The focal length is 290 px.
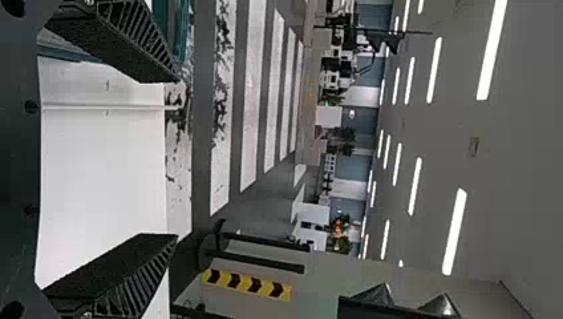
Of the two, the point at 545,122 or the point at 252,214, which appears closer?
the point at 545,122

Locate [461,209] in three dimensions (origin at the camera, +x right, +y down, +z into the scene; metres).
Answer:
(2.334, 0.666, 3.713)

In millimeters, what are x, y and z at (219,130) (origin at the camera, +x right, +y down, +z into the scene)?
(-552, -243, 2570)

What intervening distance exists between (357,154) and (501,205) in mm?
11321

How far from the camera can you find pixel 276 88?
4.345 meters

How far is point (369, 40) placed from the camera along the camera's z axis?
5.866m

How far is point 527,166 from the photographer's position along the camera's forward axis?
99.16 inches

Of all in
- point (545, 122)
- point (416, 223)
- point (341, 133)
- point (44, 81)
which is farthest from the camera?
point (341, 133)

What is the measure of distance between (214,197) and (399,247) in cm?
571.9

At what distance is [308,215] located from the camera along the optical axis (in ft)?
25.017

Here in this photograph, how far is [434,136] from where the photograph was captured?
5.203 metres

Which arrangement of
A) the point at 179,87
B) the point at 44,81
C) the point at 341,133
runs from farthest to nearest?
the point at 341,133 > the point at 179,87 > the point at 44,81

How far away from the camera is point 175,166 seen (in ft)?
6.443

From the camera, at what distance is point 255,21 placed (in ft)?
10.285

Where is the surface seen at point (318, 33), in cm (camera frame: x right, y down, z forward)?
(77.8, -266.8, 615.8)

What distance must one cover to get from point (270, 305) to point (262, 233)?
2074 millimetres

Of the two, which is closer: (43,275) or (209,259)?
(43,275)

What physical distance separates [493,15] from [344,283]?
356.9 cm

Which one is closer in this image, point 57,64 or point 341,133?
point 57,64

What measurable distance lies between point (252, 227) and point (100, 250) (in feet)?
11.792

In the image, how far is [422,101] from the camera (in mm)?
6311

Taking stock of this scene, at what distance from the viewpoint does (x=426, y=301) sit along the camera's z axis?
237.5 cm

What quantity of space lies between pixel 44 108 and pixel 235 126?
262.8 centimetres
